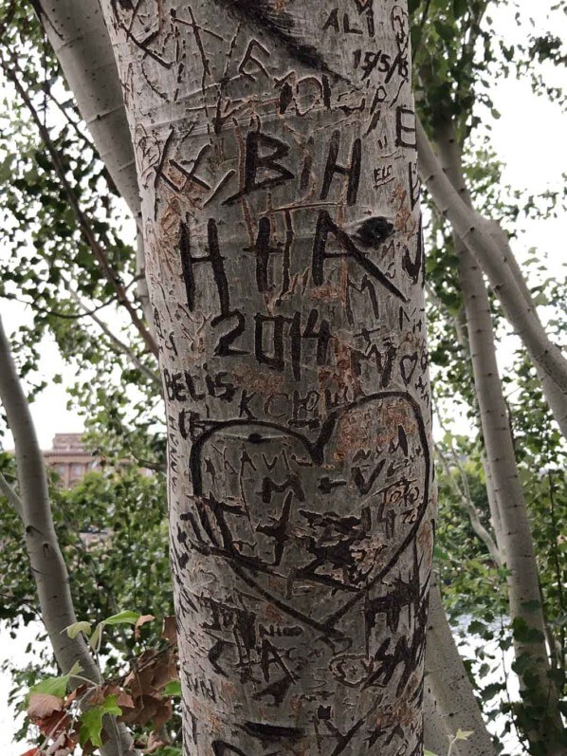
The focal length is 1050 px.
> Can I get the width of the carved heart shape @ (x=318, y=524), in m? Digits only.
0.247
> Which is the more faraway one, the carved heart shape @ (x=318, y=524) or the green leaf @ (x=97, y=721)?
green leaf
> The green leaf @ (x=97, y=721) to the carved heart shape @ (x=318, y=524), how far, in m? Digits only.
0.542
